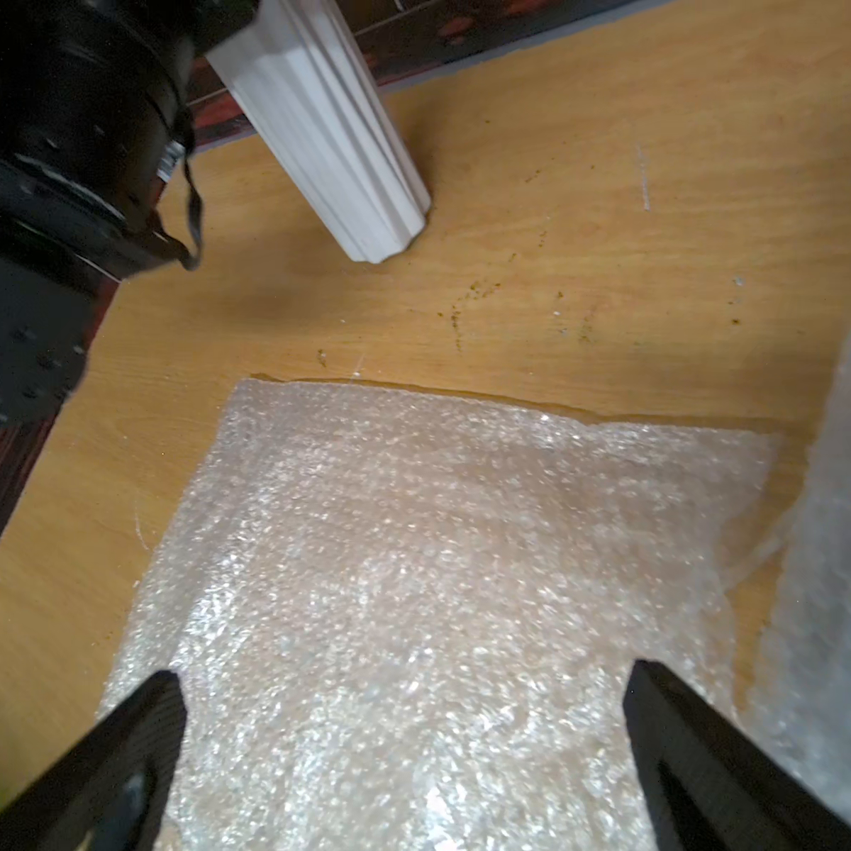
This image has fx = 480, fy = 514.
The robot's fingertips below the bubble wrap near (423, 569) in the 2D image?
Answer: Yes
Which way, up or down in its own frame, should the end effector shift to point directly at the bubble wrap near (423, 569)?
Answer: Down
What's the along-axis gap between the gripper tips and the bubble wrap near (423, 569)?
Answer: 153 millimetres
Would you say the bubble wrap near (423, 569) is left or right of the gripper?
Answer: Right
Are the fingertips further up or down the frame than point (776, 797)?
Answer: Up
